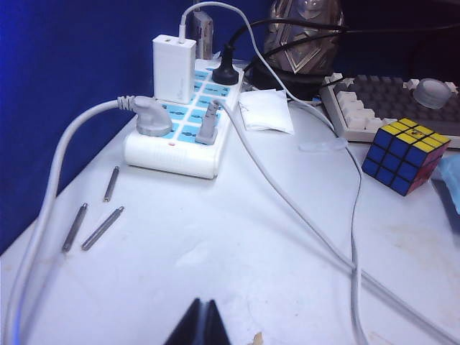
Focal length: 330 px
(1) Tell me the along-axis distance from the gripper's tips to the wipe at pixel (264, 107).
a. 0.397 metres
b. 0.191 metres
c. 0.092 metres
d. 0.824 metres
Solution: a
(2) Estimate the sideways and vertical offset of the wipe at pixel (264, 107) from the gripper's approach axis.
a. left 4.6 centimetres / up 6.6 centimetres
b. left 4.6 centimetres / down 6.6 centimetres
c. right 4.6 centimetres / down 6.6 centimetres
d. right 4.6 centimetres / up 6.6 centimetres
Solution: c
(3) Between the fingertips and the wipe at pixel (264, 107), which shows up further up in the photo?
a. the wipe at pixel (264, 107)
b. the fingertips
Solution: a
